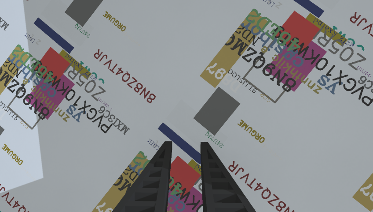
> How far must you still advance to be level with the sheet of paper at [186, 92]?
1.8 cm
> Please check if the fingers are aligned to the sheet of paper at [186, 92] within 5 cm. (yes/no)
yes
